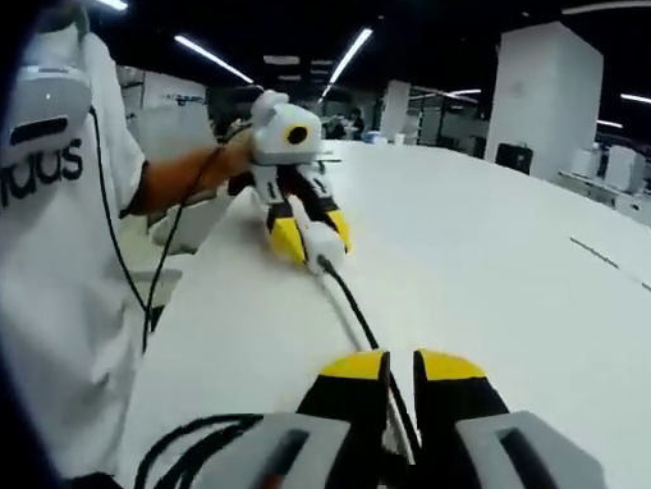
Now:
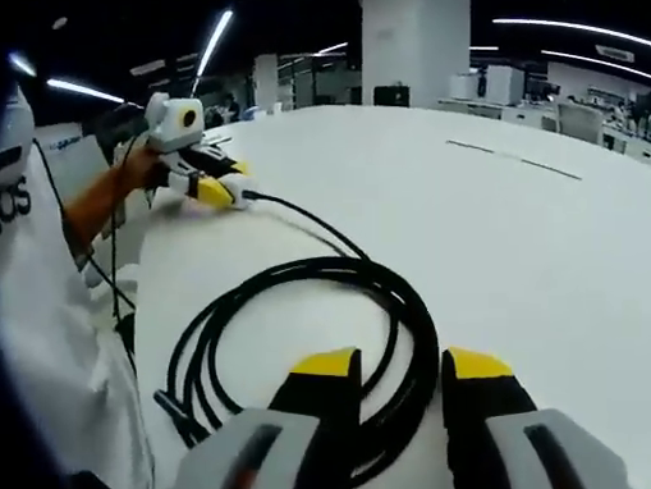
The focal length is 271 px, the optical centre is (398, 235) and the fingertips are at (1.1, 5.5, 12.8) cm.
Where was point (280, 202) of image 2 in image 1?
[344, 290]
